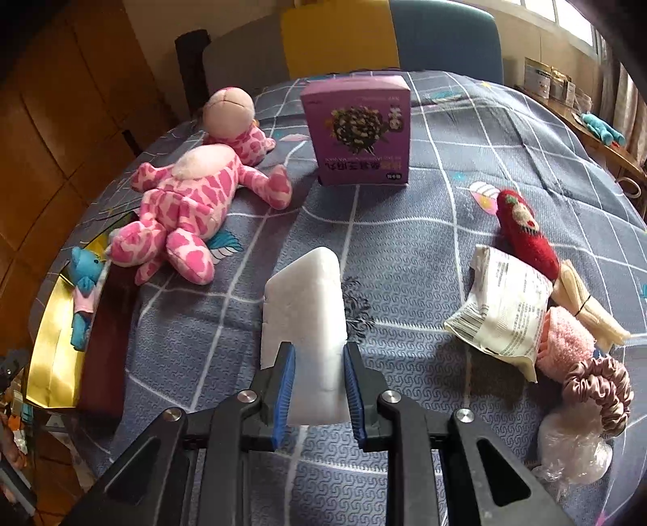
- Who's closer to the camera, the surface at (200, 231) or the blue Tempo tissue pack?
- I can't answer that: there isn't a blue Tempo tissue pack in the photo.
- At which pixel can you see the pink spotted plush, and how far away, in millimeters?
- (190, 194), 208mm
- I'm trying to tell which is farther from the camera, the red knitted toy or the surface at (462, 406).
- The red knitted toy
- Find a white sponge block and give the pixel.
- (305, 308)
